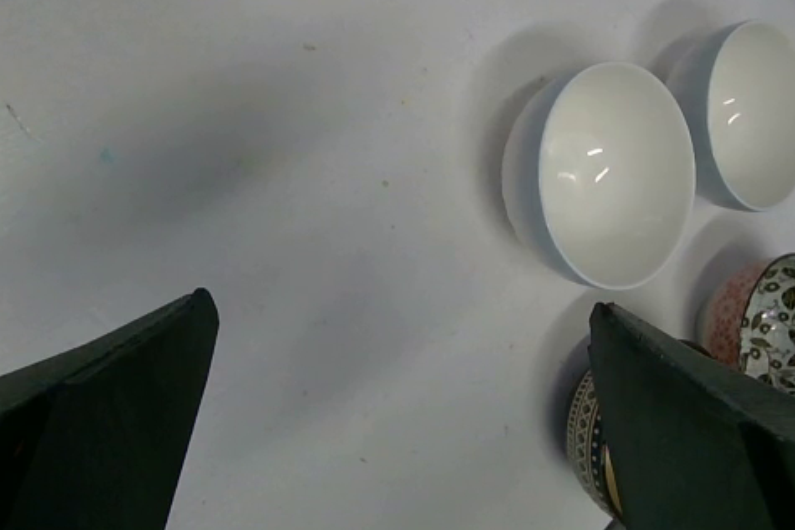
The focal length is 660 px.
<question>To line up with the gripper, should the white bowl at pixel <598, 157> travel right or left across the picture?</question>
<answer>Left.</answer>
<question>From the camera's view, to reach the patterned bowl at pixel <765, 323>, which way must the white bowl at pixel <598, 157> travel horizontally?</question>
<answer>Right.</answer>
<question>Which way in the image, up or down, should the robot move the patterned bowl at pixel <765, 323> to put it at the white bowl at pixel <598, 157>?</question>
<answer>Up.</answer>
